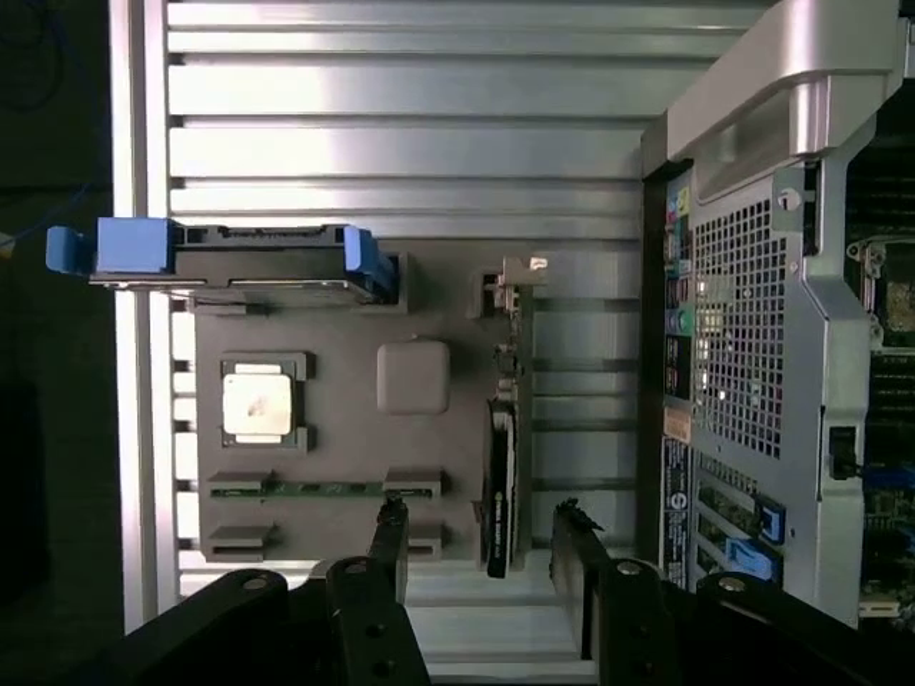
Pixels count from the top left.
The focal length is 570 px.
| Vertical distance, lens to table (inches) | 14.5 |
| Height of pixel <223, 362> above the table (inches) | 0.8 |
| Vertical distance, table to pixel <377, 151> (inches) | 0.0 |
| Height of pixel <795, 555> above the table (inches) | 6.0 |
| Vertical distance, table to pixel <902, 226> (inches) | 0.7 |
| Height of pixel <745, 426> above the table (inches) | 4.4 |
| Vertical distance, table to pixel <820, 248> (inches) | 6.0 |
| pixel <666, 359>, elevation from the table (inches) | 0.8 |
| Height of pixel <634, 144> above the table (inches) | 0.0 |
